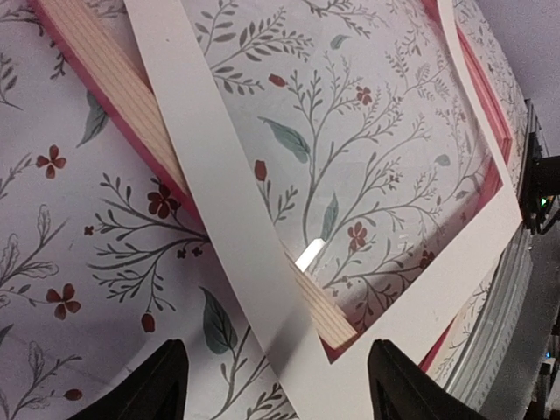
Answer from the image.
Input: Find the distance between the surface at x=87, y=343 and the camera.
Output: 9 cm
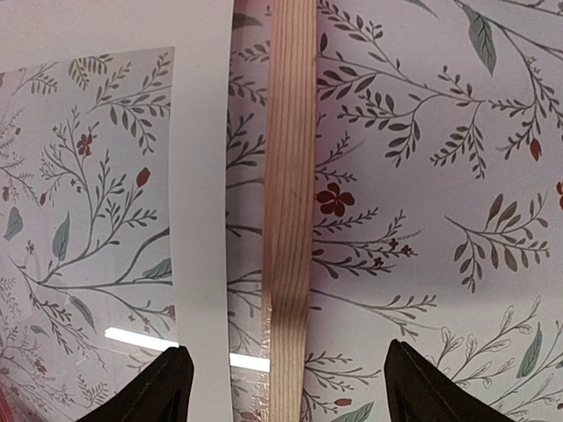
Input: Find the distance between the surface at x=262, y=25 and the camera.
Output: 12 cm
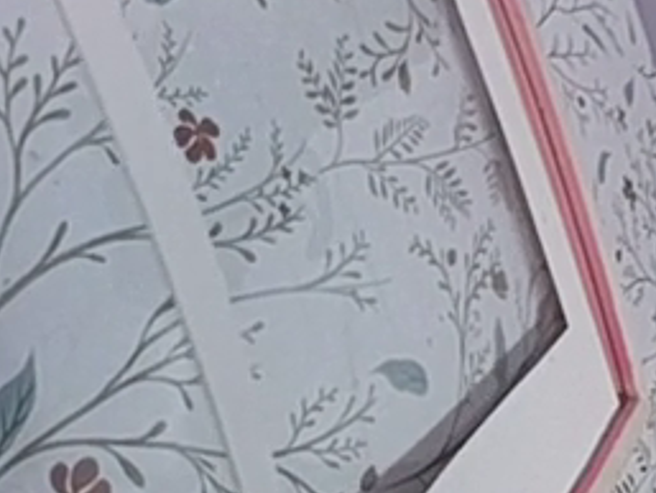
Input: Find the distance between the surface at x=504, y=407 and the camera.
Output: 29 cm
